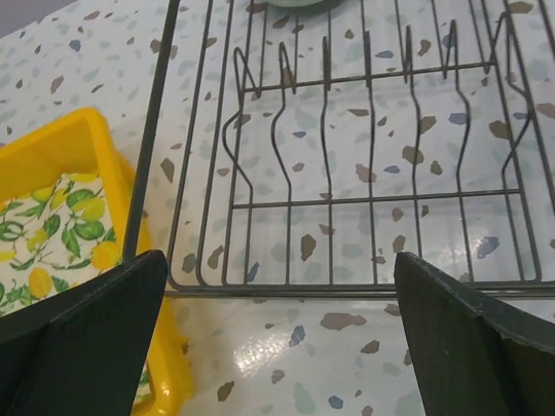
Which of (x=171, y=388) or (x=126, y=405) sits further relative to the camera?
(x=171, y=388)

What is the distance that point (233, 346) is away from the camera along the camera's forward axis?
292 millimetres

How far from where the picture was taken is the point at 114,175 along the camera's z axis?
0.972 feet

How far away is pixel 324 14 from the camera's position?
38.6cm

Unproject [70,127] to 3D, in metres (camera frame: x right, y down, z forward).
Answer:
(-0.166, -0.064, 0.327)

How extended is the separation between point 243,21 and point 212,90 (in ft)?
0.290

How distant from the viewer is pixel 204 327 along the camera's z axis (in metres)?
0.302

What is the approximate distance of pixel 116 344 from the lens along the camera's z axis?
0.112 metres

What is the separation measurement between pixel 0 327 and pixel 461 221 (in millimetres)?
276

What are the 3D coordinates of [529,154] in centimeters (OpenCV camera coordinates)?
(19.1, -4.0, 28.9)

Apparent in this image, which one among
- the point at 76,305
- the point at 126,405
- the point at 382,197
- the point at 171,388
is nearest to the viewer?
the point at 76,305

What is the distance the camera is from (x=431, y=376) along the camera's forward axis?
0.355ft

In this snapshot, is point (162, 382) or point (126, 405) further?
point (162, 382)

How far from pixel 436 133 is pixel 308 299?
16.6 cm

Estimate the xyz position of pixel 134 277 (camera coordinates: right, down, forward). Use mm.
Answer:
(-43, 21, 123)

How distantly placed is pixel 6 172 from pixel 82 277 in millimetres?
115

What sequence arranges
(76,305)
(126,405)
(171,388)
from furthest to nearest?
1. (171,388)
2. (126,405)
3. (76,305)

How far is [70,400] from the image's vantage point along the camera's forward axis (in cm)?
9.0

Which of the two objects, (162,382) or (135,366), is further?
(162,382)

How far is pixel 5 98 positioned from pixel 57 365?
1.535ft

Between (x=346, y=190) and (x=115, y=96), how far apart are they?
25.9 cm

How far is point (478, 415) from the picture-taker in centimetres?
8.0

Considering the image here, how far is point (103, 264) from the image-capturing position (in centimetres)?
32.2
